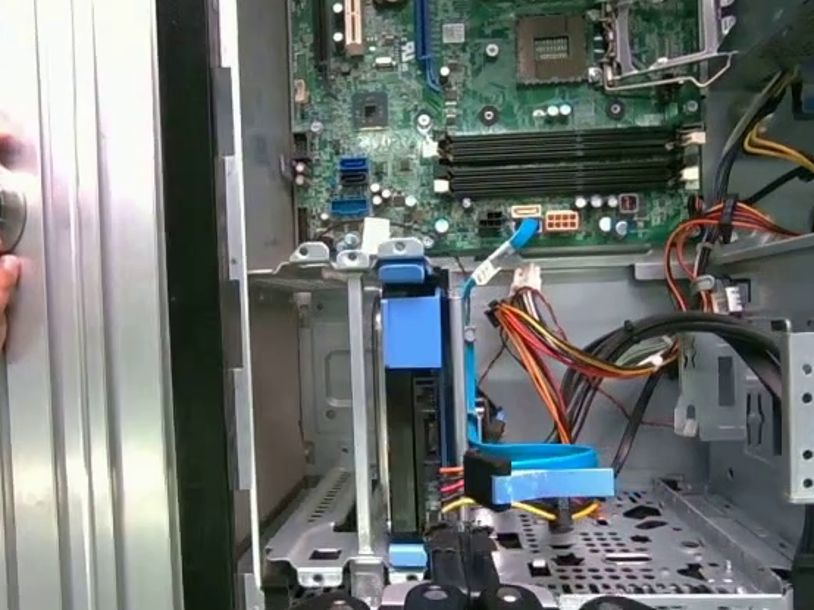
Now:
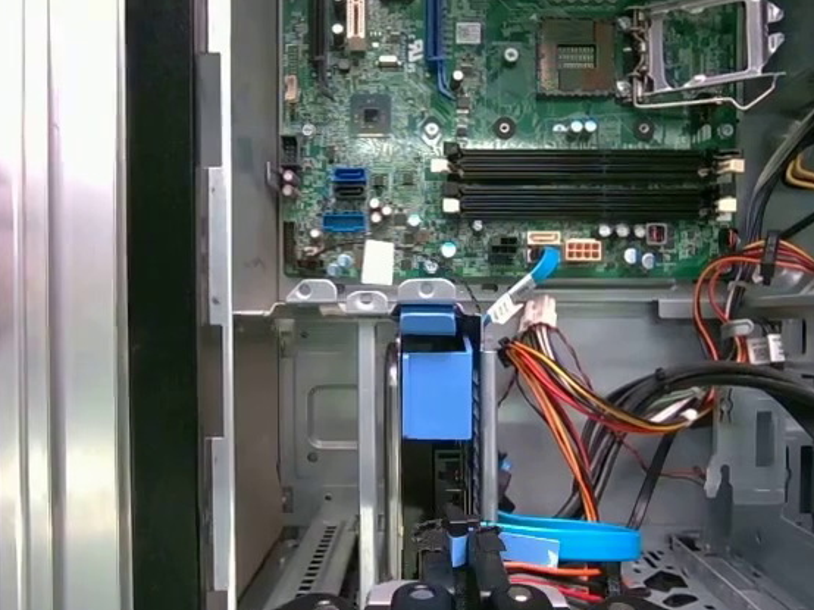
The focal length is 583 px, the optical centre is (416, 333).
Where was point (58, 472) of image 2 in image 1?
[114, 434]
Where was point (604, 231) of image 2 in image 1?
[580, 203]
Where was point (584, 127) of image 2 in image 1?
[559, 110]
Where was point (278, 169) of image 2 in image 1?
[291, 162]
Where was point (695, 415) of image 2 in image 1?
[661, 361]
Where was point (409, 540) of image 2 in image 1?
[394, 451]
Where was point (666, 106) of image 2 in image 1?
[634, 87]
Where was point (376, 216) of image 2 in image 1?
[377, 199]
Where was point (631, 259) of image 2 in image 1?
[605, 227]
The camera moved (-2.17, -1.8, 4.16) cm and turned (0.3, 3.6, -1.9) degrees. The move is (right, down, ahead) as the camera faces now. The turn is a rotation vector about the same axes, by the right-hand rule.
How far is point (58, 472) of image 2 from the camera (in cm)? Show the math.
In image 1: (114, 434)
Lens distortion: small
Corrected for the turn = (114, 434) rotated by (-0.3, -3.6, 1.9) degrees = (62, 430)
Parallax in y = 430 - 472 = -42 px
Pixels from centre = 430 - 333 = 97 px
Depth = (focal length · move down - pixels from centre · move ahead) / parallax = (583 · (-1.8) - 97 · 4.16) / (-42) = (-1049.4 - 403.52) / (-42) = -1452.92 / (-42) = 34.6 cm
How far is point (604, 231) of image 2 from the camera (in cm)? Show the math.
In image 1: (580, 203)
Lens distortion: small
Corrected for the turn = (580, 203) rotated by (-0.3, -3.6, 1.9) degrees = (545, 213)
Parallax in x = 545 - 604 = -59 px
Pixels from centre = 545 - 416 = 129 px
Depth = (focal length · move right - pixels from centre · move ahead) / parallax = (583 · (-2.17) - 129 · 4.16) / (-59) = (-1265.11 - 536.64) / (-59) = -1801.75 / (-59) = 30.5 cm
